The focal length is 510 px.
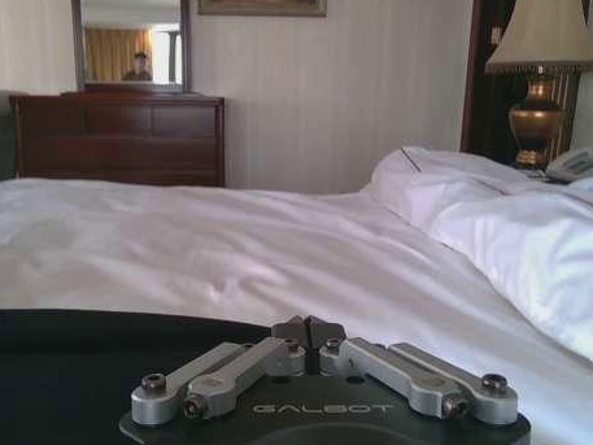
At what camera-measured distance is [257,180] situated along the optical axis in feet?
11.054

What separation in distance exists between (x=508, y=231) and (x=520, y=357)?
0.716 feet

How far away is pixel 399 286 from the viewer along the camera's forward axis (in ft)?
2.195

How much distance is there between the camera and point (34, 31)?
119.06 inches

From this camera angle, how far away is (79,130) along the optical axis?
2.746 meters

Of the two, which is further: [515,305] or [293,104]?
[293,104]

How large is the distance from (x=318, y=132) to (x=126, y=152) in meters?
1.232

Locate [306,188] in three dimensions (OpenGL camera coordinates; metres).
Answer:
(0.068, 0.227, -3.412)

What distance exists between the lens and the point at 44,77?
3.092m

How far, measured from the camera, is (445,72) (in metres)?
3.315

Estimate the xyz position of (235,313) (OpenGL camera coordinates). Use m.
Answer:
(-0.071, -0.105, -0.589)

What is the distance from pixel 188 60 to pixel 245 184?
0.865 metres

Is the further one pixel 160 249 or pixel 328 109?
pixel 328 109

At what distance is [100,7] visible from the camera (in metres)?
2.993

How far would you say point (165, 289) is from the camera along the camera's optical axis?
2.162 feet

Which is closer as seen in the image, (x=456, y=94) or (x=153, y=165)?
(x=153, y=165)

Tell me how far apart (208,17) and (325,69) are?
31.34 inches

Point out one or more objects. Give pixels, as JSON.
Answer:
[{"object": "shirt", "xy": [14, 408]}]
